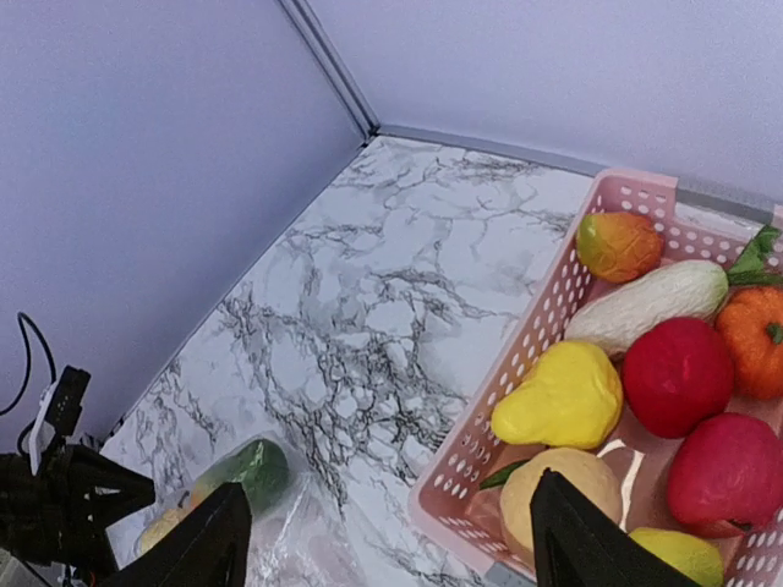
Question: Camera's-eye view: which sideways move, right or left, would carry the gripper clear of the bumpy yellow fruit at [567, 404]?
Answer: left

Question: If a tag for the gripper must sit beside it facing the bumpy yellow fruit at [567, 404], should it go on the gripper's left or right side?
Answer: right

